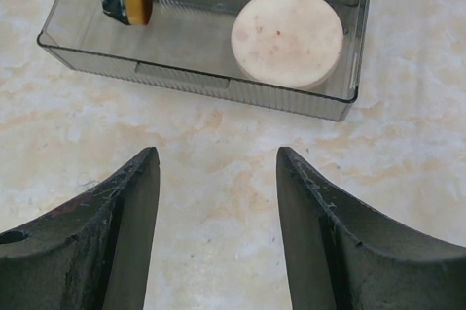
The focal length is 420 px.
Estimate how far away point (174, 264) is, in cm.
34.9
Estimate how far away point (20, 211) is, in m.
0.380
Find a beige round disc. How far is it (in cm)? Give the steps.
Position in the image: (287, 31)
Edges: (234, 26), (340, 48)
Apparent span = √((340 − 234)² + (48 − 26)²) = 108 px
Real span ≈ 8.6 cm
Distance = focal length × real span / apparent span = 420 × 8.6 / 108 = 33.4 cm
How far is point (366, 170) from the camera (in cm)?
35.8
